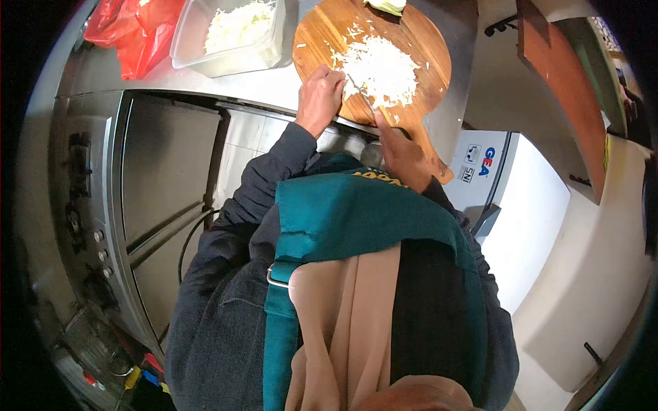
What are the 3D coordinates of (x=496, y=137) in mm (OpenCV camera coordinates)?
(494, -211, 488)

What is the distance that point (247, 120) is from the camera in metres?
1.120

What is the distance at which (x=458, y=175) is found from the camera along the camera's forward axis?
659 mm

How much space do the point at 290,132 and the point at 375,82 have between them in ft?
0.592

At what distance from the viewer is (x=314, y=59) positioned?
0.312 meters

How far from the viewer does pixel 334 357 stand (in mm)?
111

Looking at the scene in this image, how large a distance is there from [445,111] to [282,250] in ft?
1.368

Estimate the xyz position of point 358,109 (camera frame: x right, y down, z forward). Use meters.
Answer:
(0.038, -0.169, 0.345)

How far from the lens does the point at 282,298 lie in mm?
140

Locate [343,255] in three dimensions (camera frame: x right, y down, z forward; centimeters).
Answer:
(0.6, 4.1, 17.0)

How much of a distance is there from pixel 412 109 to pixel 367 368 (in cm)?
39.7

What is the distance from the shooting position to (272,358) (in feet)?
0.362

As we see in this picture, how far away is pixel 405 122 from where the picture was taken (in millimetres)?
358

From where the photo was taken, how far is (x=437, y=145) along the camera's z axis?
395 mm

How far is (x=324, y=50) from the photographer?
30.7cm
